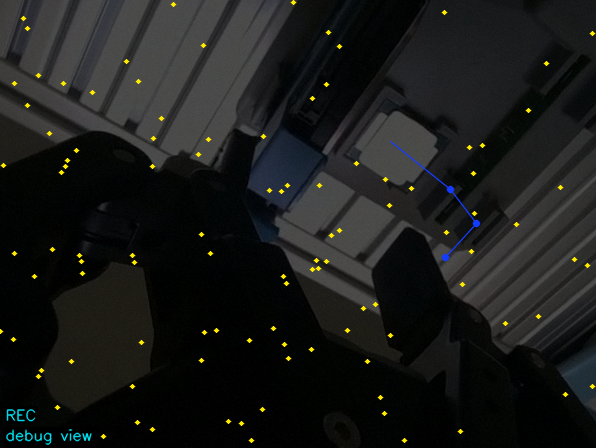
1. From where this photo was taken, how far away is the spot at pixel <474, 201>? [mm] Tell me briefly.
It's 345 mm away.
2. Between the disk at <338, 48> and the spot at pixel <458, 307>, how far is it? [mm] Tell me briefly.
Best guess: 94 mm.
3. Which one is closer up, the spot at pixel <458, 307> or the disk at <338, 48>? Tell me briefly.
The spot at pixel <458, 307>.
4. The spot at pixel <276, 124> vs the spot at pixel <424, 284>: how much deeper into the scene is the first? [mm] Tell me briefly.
50 mm more distance.
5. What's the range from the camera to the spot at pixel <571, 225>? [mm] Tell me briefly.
It's about 369 mm away.
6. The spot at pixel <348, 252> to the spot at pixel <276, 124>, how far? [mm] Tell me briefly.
approx 223 mm
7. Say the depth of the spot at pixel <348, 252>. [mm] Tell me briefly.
Close to 381 mm.
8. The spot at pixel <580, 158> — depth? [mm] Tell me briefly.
340 mm.
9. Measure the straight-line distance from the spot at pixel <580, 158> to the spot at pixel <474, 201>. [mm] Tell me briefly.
roughly 83 mm
